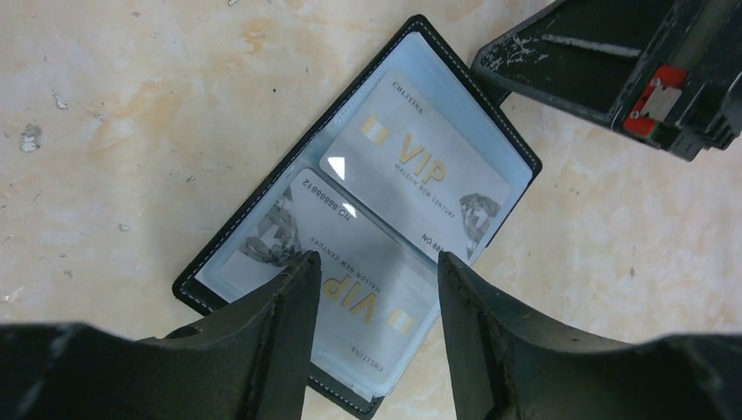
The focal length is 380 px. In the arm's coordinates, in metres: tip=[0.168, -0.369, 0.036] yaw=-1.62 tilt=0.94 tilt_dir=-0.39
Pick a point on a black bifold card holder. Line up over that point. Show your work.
Black bifold card holder: pixel (400, 181)
Where the gripper would land: (364, 255)
Error right in the picture ≈ 0.016 m
Error up in the picture ≈ 0.032 m
Picture right, in the arm's axes = (cos(yaw), sin(yaw)) = (cos(-1.62), sin(-1.62)) = (-0.049, -0.999)
Picture up, in the arm's axes = (-sin(yaw), cos(yaw)) = (0.999, -0.049)
Move = error right · picture right + error up · picture up = 0.016 · (-0.049, -0.999) + 0.032 · (0.999, -0.049) = (0.031, -0.018) m
New position = tip + move = (0.168, -0.369) + (0.031, -0.018) = (0.199, -0.387) m
Length of the move = √(0.031² + (-0.018)²) = 0.036 m
Lined up to begin with (within 0.02 m)? 0.036 ≥ 0.02, so no
